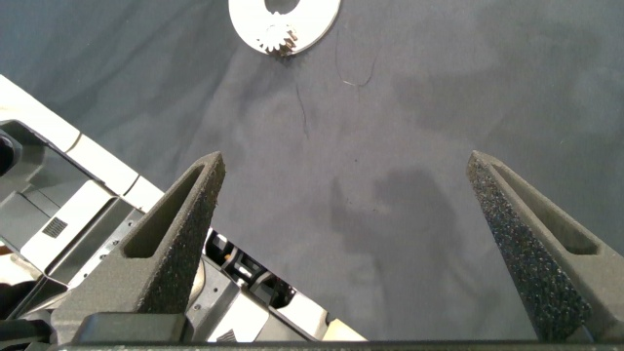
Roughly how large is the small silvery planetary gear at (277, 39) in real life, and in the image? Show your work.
Real size ≈ 3.8 cm
Edges: (269, 53), (287, 24)
Size in the image = √((287 − 269)² + (53 − 24)²) = 34 px
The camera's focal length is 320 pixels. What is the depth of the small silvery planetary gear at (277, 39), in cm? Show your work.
Depth = focal length × real size ÷ size in the image = 320 × 3.8 ÷ 34 = 35.8 cm
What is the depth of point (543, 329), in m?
0.082
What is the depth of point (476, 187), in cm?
12.1
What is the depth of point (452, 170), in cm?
32.6
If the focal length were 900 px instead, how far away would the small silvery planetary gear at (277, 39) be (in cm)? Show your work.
Depth = focal length × real size ÷ size in the image = 900 × 3.8 ÷ 34 = 100.6 cm
